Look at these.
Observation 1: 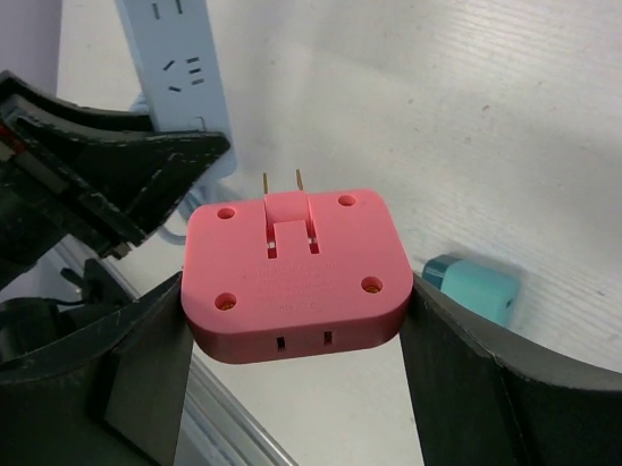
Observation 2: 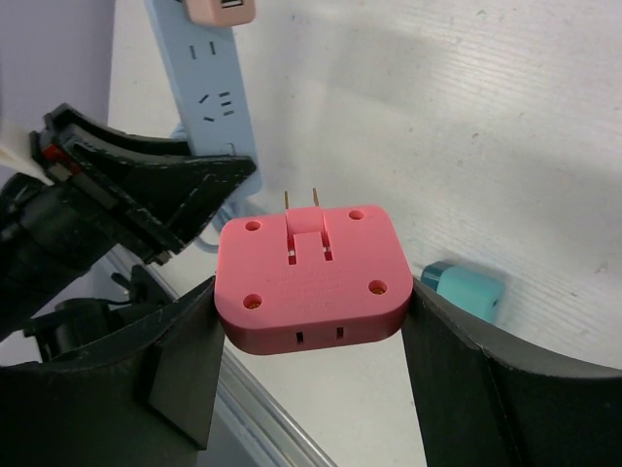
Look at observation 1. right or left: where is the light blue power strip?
left

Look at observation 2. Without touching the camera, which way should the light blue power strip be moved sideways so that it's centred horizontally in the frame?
right

